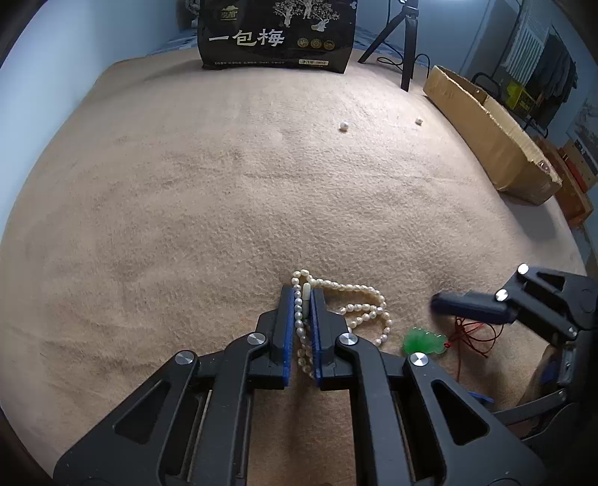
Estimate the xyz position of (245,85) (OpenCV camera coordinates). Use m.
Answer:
(-0.066, -0.184, 0.234)

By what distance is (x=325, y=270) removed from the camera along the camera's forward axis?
128 millimetres

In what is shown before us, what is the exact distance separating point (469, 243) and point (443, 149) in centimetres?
12.9

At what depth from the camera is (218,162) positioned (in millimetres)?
159

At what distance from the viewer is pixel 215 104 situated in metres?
0.204

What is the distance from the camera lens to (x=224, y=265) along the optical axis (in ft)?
0.397

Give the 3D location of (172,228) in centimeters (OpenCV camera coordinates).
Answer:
(-7.8, -0.5, 12.7)

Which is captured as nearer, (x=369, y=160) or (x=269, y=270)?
(x=269, y=270)

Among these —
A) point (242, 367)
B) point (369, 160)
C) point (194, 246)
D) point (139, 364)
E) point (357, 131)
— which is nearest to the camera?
point (242, 367)

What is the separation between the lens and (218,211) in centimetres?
13.7

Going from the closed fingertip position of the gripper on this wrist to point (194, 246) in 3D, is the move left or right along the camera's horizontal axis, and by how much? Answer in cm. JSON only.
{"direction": "left", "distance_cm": 6.1}

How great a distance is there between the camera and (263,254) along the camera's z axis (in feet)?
0.419

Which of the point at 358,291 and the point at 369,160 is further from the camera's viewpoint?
the point at 369,160

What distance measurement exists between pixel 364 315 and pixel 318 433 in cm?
6.9

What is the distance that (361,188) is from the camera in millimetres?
162

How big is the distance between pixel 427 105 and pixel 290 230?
13.22 inches

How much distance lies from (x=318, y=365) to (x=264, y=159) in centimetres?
14.3

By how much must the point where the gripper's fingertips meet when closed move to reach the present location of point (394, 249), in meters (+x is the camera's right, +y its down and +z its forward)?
(0.061, -0.026, 0.009)

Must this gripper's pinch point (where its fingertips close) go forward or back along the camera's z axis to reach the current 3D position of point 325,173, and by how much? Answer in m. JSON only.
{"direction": "forward", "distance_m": 0.035}

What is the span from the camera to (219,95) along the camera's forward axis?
0.707 ft

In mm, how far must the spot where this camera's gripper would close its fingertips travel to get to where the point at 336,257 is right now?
31

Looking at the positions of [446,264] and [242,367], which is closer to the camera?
[242,367]

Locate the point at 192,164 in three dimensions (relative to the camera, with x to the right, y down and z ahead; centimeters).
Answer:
(-8.1, -5.4, 15.5)

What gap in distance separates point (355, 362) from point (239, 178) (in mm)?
133

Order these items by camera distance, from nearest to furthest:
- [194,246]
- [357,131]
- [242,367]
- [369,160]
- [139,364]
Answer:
[242,367], [139,364], [194,246], [369,160], [357,131]

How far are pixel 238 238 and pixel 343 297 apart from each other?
0.223 ft

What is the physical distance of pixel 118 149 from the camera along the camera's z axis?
0.156m
